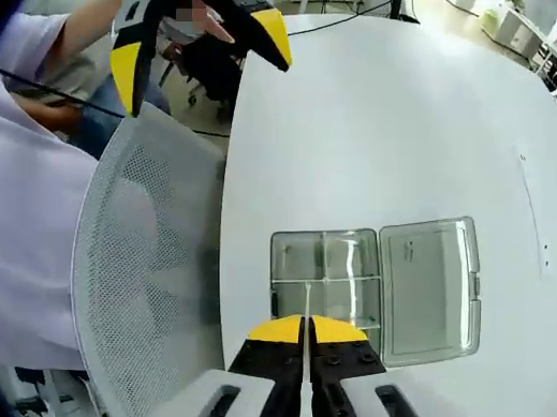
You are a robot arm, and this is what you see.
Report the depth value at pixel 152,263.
It's about 9.8 in away.

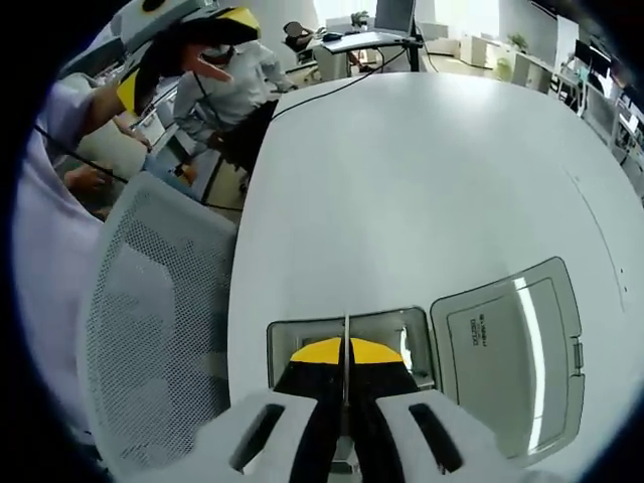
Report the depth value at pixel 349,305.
It's about 7.3 in away.

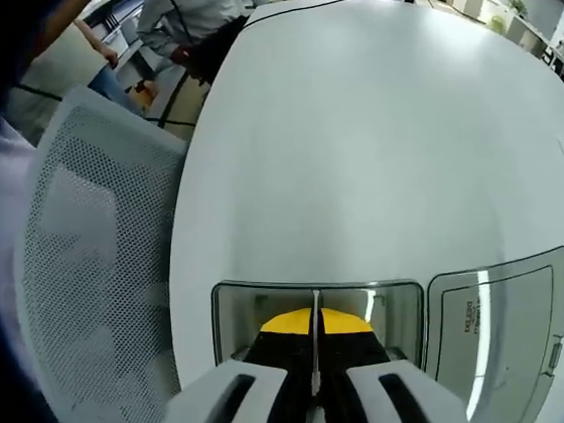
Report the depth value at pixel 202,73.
It's about 35.0 in away.

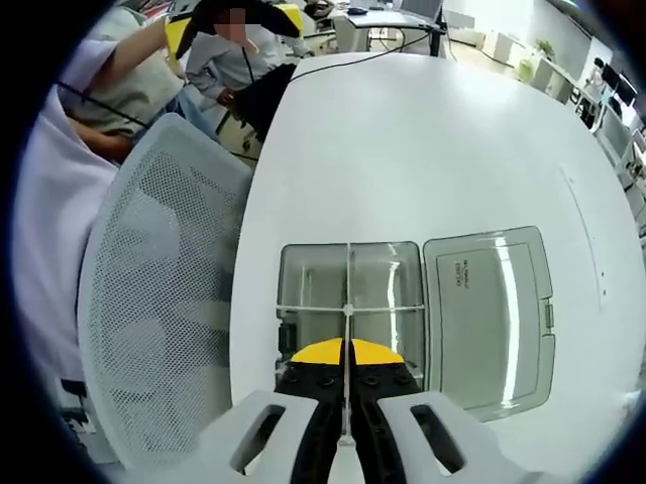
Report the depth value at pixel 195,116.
It's about 20.6 in away.

